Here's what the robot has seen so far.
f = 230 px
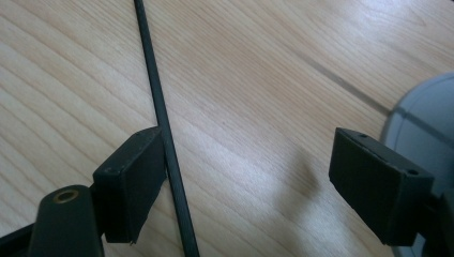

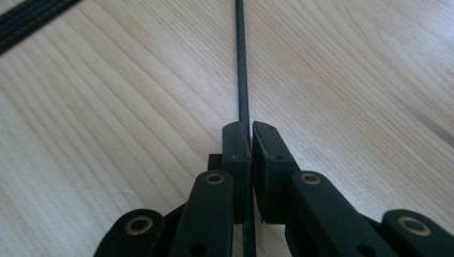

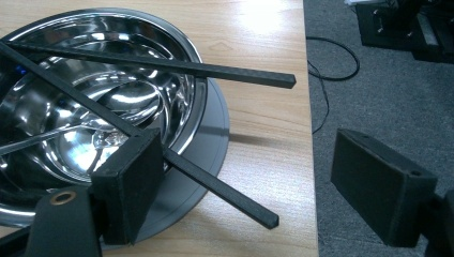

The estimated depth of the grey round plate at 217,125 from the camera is 16.7 cm.
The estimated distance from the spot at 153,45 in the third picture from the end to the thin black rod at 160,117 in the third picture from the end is 4.2 cm.
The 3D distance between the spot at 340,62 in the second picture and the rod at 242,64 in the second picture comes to 5.3 cm.
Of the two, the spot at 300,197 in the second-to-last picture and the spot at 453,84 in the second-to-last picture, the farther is the spot at 453,84 in the second-to-last picture.
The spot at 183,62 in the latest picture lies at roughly 12.8 cm from the camera.
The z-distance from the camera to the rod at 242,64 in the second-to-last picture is 12.8 cm.
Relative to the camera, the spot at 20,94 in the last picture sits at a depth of 14.4 cm.
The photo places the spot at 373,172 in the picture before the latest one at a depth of 10.8 cm.
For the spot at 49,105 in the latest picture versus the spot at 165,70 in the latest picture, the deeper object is the spot at 49,105 in the latest picture.
